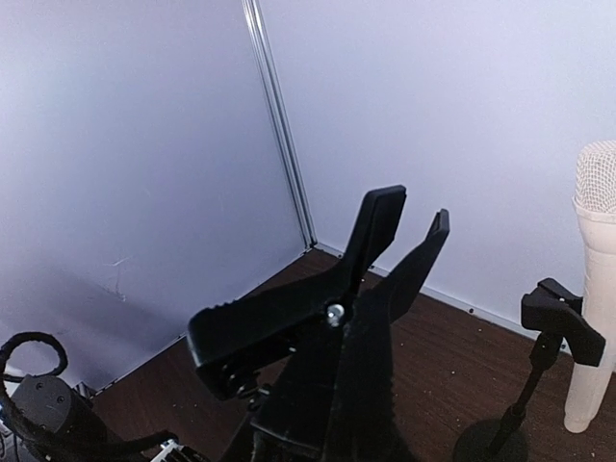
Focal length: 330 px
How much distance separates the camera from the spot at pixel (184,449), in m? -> About 0.147 m from the camera.
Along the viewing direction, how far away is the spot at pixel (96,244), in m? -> It's 0.559 m away.
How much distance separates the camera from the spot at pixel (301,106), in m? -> It's about 0.712 m away.
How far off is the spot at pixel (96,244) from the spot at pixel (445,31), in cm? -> ~72.9 cm
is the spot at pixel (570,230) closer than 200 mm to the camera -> Nope
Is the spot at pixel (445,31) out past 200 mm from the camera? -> Yep
